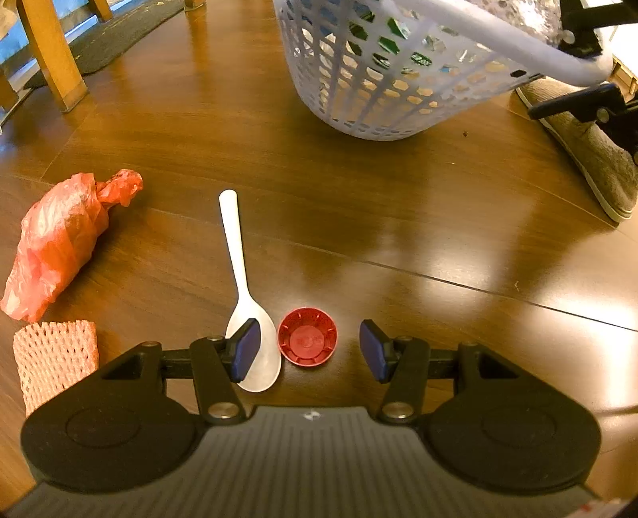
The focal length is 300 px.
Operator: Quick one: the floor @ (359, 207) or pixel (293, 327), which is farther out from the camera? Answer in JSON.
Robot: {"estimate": "floor @ (359, 207)"}
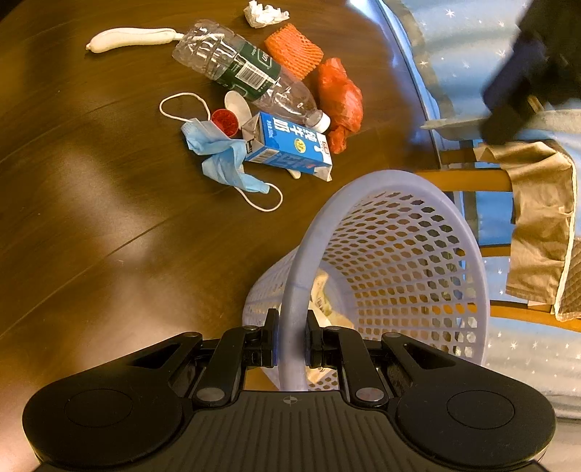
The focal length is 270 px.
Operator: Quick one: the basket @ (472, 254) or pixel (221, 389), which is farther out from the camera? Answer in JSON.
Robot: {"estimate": "basket @ (472, 254)"}
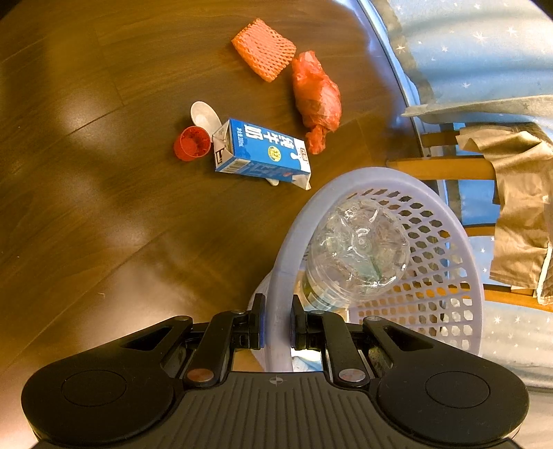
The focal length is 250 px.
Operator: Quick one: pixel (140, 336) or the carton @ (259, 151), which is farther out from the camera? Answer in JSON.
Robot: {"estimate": "carton @ (259, 151)"}
